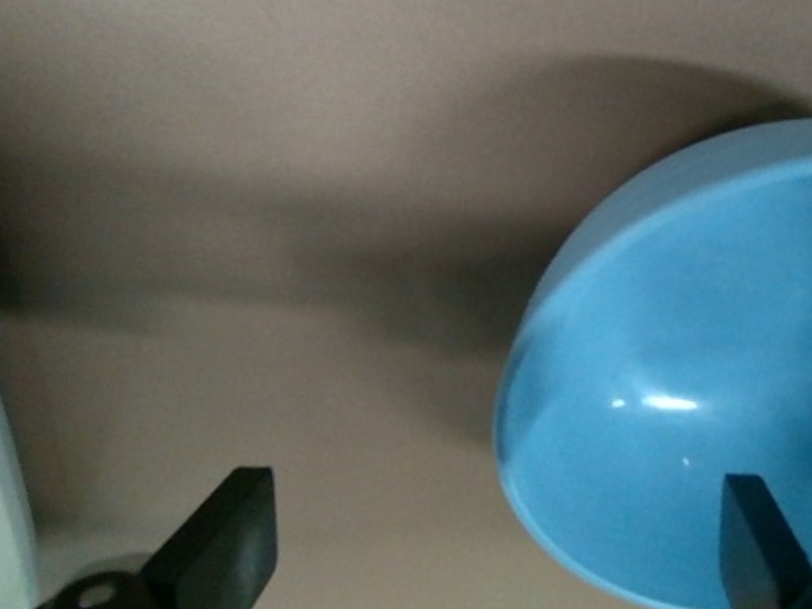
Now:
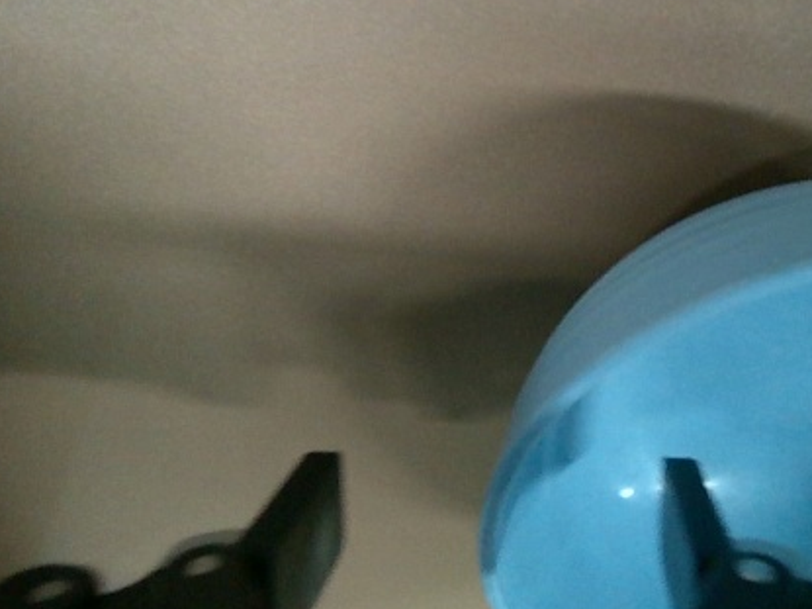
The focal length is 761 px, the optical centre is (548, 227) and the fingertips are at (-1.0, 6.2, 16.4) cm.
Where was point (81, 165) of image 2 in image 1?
[155, 118]
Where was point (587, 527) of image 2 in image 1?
[587, 439]
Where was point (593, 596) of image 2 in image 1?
[600, 500]
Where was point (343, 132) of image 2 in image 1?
[379, 89]
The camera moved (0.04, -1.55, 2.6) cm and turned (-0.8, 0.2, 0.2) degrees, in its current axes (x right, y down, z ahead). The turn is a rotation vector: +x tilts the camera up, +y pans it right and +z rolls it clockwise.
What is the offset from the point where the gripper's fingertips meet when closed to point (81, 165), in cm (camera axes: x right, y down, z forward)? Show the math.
Match in image 1: (155, 118)
Lens distortion: small
With the camera's turn undone = (155, 118) rotated by (0.8, -0.2, -0.2) degrees = (150, 108)
Shift in x = 150 - 81 = 69 px
Pixels from centre = 150 - 548 = -398 px
Depth = (focal length * move right - pixels from centre * move ahead) / shift = (761 * 0.04 - (-398) * 2.6) / 69 = (30.44 - (-1034.8)) / 69 = 1065.24 / 69 = 15.4 cm
Right of the camera: about -9.6 cm
Down from the camera: about -1.3 cm
From the fingertips = (right, down, depth) - fingertips = (-9.6, -1.3, 15.4) - (-1.0, 6.2, 16.4) = (-8.6, -7.5, -1.0) cm
Would closing now pinch that exact spot? no
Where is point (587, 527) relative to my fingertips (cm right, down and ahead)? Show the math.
Match in image 1: (587, 439)
Lens distortion: small
With the camera's turn undone = (587, 439) rotated by (0.8, -0.2, -0.2) degrees = (585, 427)
Shift in y = 427 - 527 = -100 px
Pixels from centre = 427 - 227 = 200 px
Depth = (focal length * move down - pixels from centre * move ahead) / shift = (761 * (-1.55) - 200 * 2.6) / (-100) = (-1179.55 - 520) / (-100) = -1699.55 / (-100) = 17.0 cm
Right of the camera = (x - centre x) * depth / focal length = (587 - 548) * 17.0 / 761 = 0.9 cm
Down from the camera = (y - centre y) * depth / focal length = (527 - 227) * 17.0 / 761 = 6.7 cm
From the fingertips = (right, down, depth) - fingertips = (0.9, 6.7, 17.0) - (-1.0, 6.2, 16.4) = (1.9, 0.5, 0.6) cm
Would closing now pinch that exact spot? maybe
